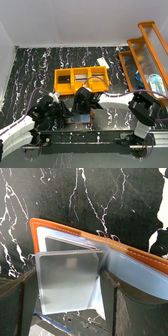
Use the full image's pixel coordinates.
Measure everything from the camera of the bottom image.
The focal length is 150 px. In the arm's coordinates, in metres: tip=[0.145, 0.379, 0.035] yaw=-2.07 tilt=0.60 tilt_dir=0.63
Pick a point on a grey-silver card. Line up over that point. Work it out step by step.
Grey-silver card: pixel (67, 283)
Going straight down, the gripper lands at: (69, 271)
Gap right in the image ≈ 0.004 m
Gap up in the image ≈ -0.006 m
Image right, in the arm's axes = (cos(yaw), sin(yaw)) = (cos(-2.07), sin(-2.07)) = (-0.479, -0.878)
Image up, in the arm's axes = (-sin(yaw), cos(yaw)) = (0.878, -0.479)
Move = gap right × image right + gap up × image up = 0.004 × (-0.479, -0.878) + (-0.006) × (0.878, -0.479) = (-0.007, -0.001) m
New position = tip + move = (0.145, 0.379) + (-0.007, -0.001) = (0.138, 0.378) m
Length of the move = √((-0.007)² + (-0.001)²) = 0.007 m
Lined up to begin with (within 0.02 m)? 0.007 < 0.02, so yes
